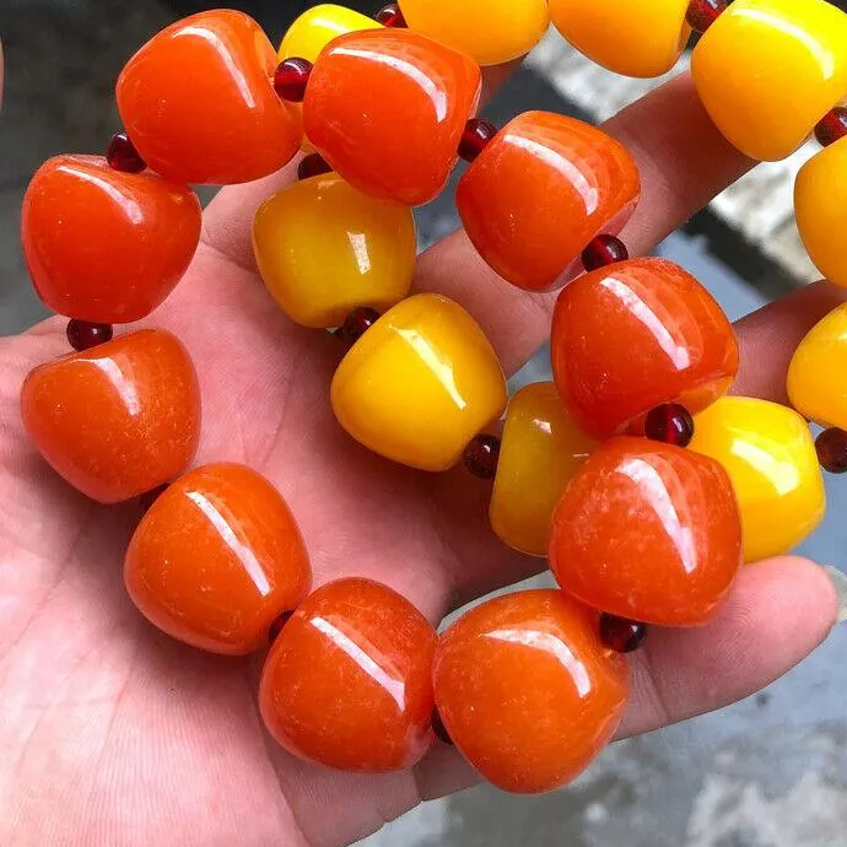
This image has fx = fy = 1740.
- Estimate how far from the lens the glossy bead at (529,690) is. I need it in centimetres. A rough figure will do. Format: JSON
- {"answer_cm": 19}
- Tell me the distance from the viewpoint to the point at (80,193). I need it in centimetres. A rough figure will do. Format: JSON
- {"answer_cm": 21}
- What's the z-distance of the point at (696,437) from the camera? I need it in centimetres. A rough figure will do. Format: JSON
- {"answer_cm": 21}
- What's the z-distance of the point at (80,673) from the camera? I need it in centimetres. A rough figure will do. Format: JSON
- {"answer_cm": 21}
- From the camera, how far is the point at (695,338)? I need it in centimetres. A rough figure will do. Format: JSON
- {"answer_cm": 20}
